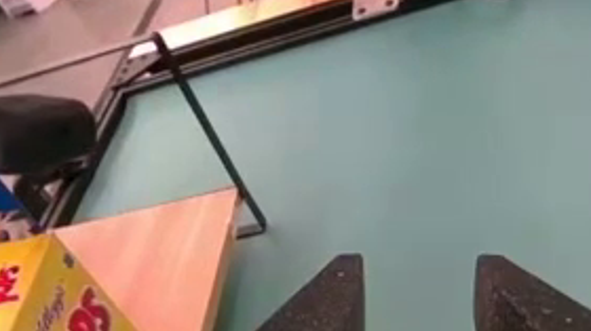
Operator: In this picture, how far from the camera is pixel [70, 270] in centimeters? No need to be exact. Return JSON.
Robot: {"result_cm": 34}
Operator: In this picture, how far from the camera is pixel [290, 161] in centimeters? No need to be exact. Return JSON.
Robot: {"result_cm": 60}
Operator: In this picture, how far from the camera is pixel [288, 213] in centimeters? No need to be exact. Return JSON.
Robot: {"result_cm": 54}
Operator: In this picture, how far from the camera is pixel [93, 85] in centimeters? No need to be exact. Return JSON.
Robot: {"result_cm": 305}
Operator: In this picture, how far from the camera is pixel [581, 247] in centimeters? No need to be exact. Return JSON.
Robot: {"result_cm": 41}
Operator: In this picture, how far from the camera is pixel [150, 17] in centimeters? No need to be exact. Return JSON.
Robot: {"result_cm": 341}
